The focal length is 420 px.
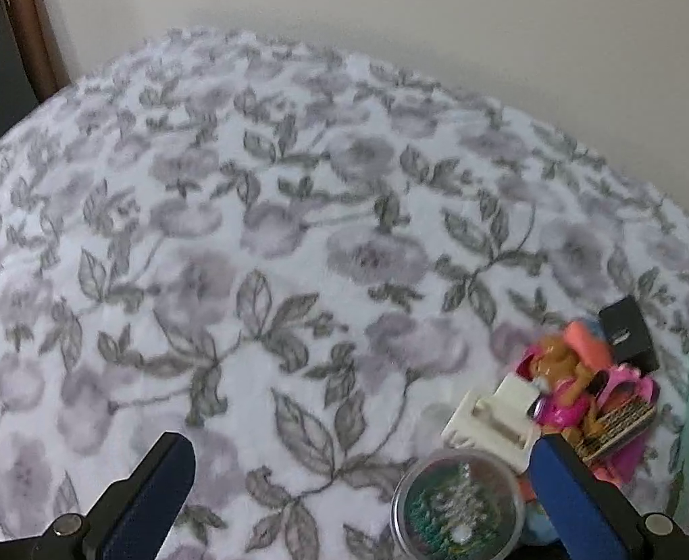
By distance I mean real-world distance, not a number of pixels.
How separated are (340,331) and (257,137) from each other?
0.757 feet

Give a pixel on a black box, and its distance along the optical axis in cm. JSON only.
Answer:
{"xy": [626, 332], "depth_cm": 22.5}

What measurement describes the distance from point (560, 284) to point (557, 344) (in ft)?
0.30

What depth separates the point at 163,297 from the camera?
28.5 centimetres

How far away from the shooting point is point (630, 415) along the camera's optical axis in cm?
19.8

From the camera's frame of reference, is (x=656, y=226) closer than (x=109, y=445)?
No

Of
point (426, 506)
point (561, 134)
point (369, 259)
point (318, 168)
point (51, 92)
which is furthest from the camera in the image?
point (51, 92)

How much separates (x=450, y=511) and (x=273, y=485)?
10.0 centimetres

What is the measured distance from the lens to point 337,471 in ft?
0.72

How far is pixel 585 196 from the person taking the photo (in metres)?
0.36

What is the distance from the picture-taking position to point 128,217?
1.091 ft

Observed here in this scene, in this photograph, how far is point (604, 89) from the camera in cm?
37.1

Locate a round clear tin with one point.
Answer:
[456,515]

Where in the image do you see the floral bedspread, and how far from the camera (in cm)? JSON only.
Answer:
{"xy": [240, 288], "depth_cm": 28.8}

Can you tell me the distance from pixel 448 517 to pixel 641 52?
0.48 metres

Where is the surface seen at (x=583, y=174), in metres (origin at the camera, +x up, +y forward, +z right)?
(0.117, 0.376, 0.248)

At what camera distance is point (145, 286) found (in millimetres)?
290

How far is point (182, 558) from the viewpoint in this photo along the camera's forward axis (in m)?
0.18

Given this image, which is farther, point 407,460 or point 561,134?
point 561,134

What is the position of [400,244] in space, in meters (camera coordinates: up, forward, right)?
(0.027, 0.314, 0.042)
